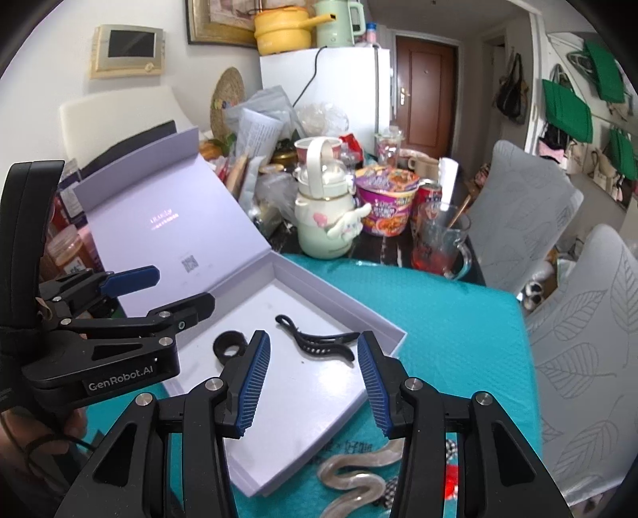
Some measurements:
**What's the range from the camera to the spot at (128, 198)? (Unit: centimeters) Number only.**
28.2

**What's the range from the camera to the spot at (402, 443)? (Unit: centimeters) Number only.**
17.6

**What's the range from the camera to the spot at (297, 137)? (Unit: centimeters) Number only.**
53.7

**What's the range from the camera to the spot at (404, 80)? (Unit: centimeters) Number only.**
255.7

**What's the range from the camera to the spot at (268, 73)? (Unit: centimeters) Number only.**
73.3

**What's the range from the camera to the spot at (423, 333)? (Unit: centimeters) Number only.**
29.0

